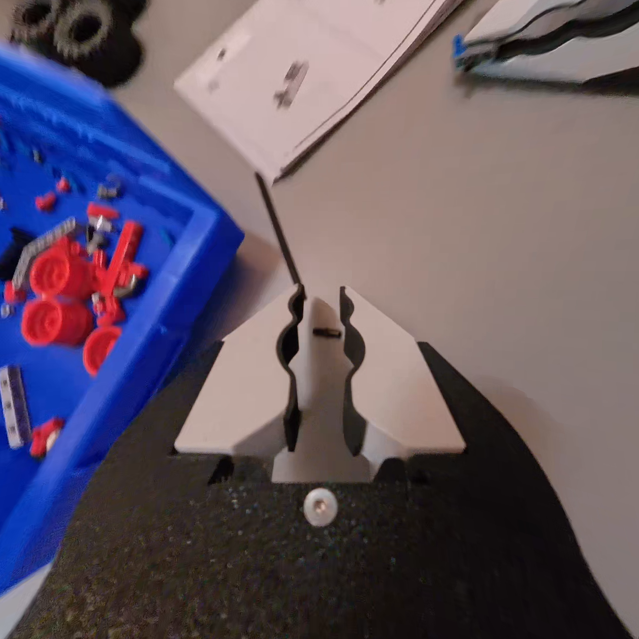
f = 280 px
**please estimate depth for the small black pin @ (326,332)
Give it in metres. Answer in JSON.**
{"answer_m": 0.164}

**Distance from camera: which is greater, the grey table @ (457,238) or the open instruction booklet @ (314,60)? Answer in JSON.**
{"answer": "open instruction booklet"}

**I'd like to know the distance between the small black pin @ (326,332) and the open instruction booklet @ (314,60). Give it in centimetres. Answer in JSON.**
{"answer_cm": 19.1}

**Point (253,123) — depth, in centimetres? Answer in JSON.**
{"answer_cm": 19.4}

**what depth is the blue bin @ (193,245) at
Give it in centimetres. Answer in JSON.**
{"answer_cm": 13.2}

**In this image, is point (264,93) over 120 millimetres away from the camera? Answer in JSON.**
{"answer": true}

